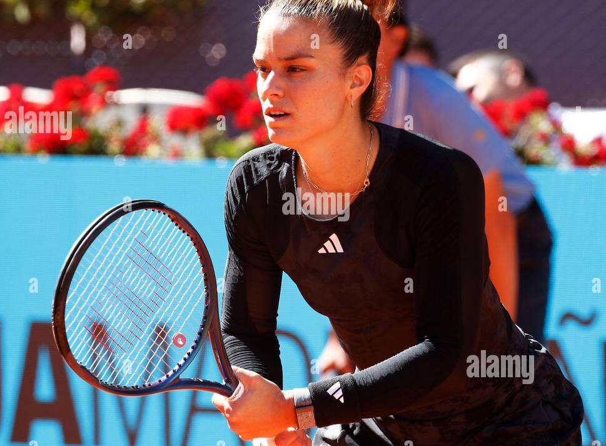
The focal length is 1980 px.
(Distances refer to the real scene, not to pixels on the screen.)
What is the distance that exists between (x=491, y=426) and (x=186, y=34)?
8458mm

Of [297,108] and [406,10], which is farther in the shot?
[406,10]

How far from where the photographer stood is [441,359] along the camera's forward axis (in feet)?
12.6

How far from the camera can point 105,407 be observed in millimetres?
7560

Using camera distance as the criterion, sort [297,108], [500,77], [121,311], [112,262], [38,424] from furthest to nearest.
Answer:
[500,77] > [38,424] > [121,311] > [112,262] > [297,108]

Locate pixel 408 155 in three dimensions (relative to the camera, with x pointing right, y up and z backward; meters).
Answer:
(0.21, 0.14, -4.04)

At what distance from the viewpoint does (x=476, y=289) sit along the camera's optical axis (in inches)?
155

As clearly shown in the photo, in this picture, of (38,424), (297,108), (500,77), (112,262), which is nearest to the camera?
(297,108)

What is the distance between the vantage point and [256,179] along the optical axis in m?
4.23

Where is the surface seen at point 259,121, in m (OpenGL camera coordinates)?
(-0.18, 0.43, -8.39)

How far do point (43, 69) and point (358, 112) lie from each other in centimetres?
891

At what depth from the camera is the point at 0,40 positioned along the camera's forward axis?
43.2 feet

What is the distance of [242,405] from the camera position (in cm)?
403

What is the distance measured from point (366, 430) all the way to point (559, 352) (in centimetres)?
298

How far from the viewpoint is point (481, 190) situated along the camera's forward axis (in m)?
4.03

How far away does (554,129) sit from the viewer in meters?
8.25

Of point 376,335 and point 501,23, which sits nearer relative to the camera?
point 376,335

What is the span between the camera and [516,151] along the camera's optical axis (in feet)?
26.8

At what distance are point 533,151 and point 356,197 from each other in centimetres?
421

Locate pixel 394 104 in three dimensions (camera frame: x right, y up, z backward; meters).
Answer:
(0.29, 0.37, -6.14)

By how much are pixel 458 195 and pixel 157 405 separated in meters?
3.81

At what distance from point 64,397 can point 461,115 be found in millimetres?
2262

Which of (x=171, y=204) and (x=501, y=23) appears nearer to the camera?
(x=171, y=204)
